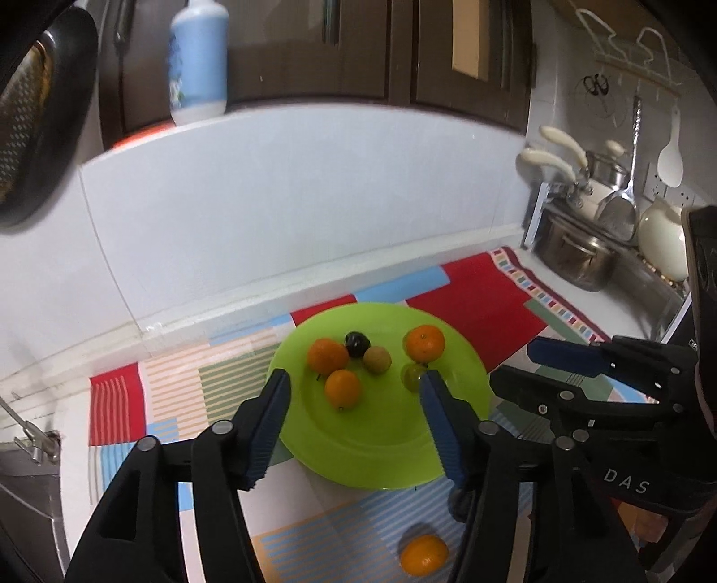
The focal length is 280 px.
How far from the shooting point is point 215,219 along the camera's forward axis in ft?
0.783

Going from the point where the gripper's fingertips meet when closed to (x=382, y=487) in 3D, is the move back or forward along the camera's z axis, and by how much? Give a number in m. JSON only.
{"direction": "forward", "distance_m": 0.044}

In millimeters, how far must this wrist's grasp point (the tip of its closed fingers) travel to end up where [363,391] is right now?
141

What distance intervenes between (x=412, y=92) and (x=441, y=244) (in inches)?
9.68

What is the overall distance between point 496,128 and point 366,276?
34.2 cm

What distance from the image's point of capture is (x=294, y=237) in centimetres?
29.8

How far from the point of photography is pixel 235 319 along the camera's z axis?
0.299 meters

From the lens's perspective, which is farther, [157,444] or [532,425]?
[532,425]

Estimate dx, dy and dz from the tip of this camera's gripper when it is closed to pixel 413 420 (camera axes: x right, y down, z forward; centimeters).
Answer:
(5.4, 7.4, 10.6)

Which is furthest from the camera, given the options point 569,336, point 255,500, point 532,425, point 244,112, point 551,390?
point 569,336

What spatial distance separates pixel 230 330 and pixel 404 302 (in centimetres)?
22.7

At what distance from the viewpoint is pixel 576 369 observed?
12.4 cm

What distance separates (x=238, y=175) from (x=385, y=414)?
267mm

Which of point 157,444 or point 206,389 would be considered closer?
point 157,444

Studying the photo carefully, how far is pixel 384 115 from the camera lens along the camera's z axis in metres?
0.253

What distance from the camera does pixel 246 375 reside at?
271 millimetres

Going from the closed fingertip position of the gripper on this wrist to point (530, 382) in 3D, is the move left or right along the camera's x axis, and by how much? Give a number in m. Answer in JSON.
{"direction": "right", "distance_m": 0.087}

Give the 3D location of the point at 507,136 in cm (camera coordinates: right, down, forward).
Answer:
(25.8, -28.6, 35.1)

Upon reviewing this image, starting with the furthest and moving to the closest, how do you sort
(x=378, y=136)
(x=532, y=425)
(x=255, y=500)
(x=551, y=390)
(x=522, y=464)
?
1. (x=378, y=136)
2. (x=532, y=425)
3. (x=255, y=500)
4. (x=551, y=390)
5. (x=522, y=464)

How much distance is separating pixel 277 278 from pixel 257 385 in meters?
0.127

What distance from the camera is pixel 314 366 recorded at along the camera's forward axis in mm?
257

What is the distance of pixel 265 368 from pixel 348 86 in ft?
1.175

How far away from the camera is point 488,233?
1.528ft

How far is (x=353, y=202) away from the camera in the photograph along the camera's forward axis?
0.308 metres

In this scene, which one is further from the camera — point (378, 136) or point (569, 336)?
point (569, 336)

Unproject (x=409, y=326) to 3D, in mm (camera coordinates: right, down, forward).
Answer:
(64, 26, 320)

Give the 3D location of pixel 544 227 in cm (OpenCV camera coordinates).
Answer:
(40.7, -16.6, 47.4)
